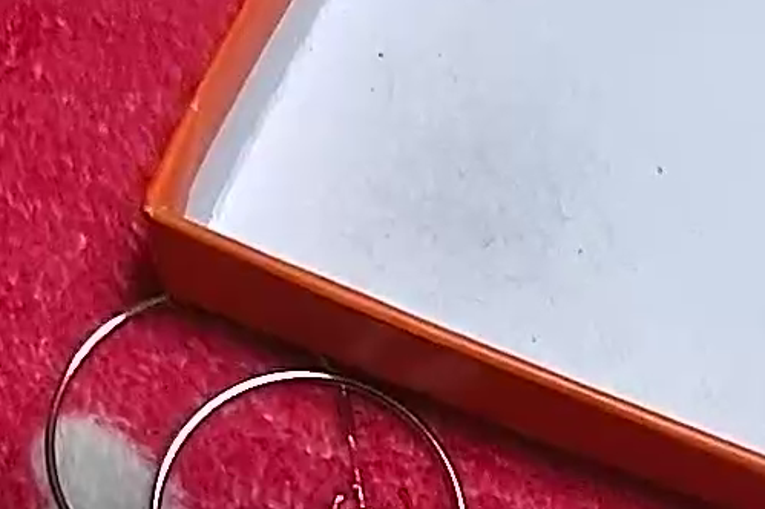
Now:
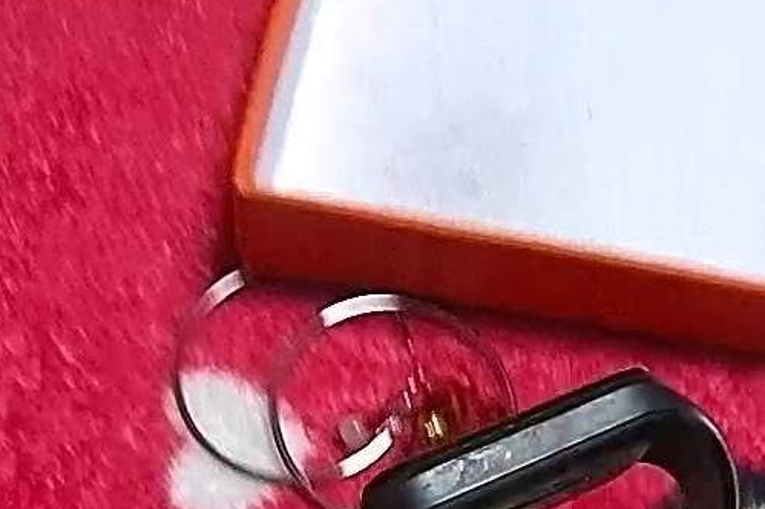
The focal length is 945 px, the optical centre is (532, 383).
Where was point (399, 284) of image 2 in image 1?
[352, 363]
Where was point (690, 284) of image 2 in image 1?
[727, 462]
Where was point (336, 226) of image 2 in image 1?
[278, 287]
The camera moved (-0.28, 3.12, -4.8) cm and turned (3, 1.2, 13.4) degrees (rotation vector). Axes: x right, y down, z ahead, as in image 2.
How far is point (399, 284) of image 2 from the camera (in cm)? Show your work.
In image 1: (352, 363)
Lens distortion: small
Without the rotation = (352, 363) rotated by (-3, -1.2, -13.4) degrees = (337, 457)
Shift in y = 457 - 284 = 173 px
Pixels from centre = 457 - 383 = 74 px
Depth = (focal length * move down - pixels from centre * move ahead) / shift = (945 * 3.12 - 74 * (-4.8)) / 173 = (2948.4 - (-355.2)) / 173 = 3303.6 / 173 = 19.1 cm
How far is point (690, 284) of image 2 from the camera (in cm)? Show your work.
In image 1: (727, 462)
Lens distortion: small
Without the rotation = (727, 462) rotated by (-3, -1.2, -13.4) degrees = (726, 466)
Shift in y = 466 - 284 = 182 px
Pixels from centre = 466 - 383 = 83 px
Depth = (focal length * move down - pixels from centre * move ahead) / shift = (945 * 3.12 - 83 * (-4.8)) / 182 = (2948.4 - (-398.4)) / 182 = 3346.8 / 182 = 18.4 cm
